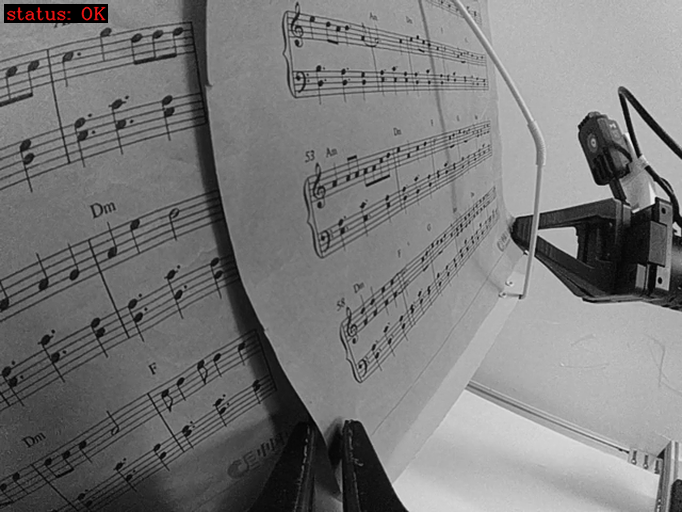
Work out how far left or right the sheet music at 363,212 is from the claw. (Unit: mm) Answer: Right by 9 mm
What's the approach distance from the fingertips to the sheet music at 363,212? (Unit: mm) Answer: Approximately 36 mm
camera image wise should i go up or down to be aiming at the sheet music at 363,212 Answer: Up
